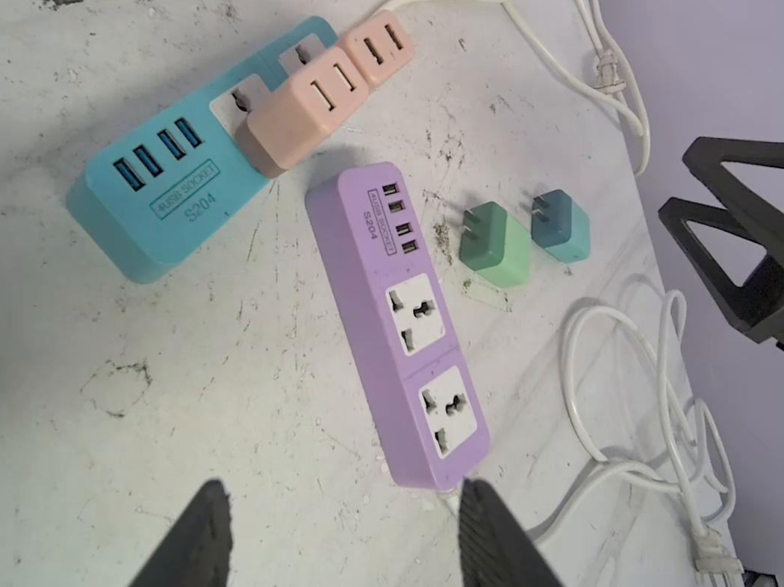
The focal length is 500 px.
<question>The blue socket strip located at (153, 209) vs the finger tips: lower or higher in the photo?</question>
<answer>higher</answer>
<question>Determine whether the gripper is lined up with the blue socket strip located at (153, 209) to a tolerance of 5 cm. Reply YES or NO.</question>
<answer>NO</answer>
